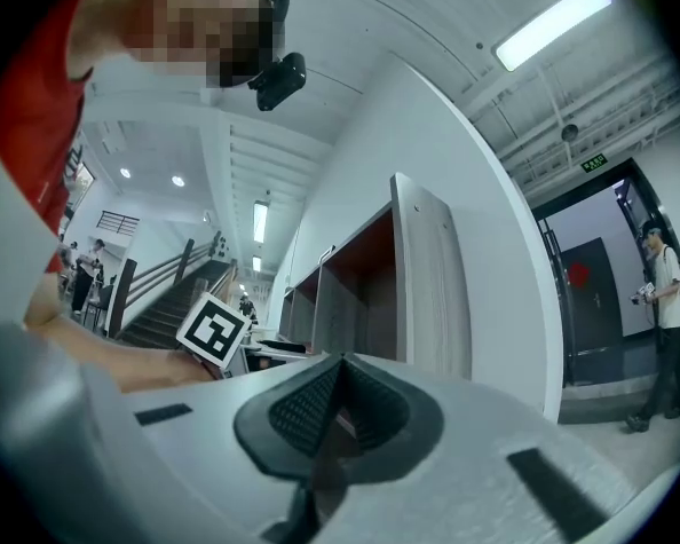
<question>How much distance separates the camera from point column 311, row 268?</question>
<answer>1.085 m</answer>
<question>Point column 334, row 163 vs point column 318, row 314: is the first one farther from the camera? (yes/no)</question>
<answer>Yes</answer>
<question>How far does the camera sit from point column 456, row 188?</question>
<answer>0.253 m</answer>
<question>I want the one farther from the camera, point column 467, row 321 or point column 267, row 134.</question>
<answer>Point column 267, row 134</answer>
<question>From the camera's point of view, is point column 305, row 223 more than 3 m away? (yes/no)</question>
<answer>No</answer>
